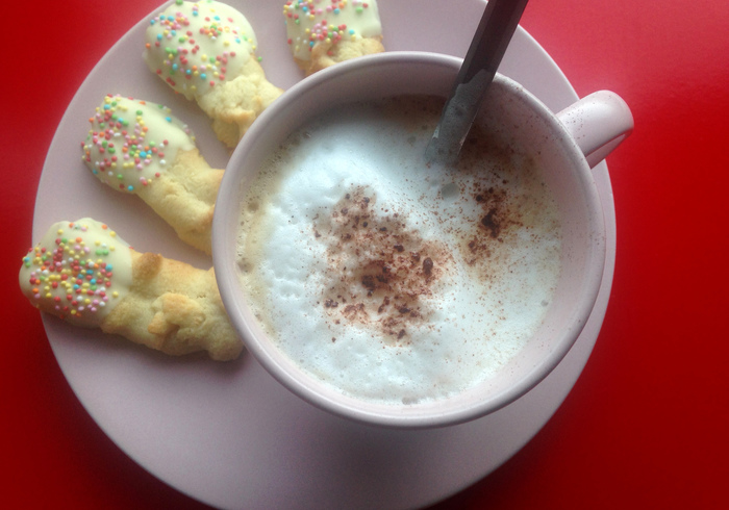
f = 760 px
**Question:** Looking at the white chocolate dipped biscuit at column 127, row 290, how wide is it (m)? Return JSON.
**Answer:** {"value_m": 0.024}

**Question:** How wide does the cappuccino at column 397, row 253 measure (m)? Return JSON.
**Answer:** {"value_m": 0.080}

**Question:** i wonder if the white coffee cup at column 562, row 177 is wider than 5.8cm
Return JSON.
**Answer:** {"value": true}

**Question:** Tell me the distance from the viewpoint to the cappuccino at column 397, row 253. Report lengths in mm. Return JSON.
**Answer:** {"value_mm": 190}

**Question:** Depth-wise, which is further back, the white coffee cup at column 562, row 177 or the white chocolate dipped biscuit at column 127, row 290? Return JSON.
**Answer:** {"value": "white chocolate dipped biscuit"}

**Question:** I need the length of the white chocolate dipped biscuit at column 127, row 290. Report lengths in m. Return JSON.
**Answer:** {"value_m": 0.065}

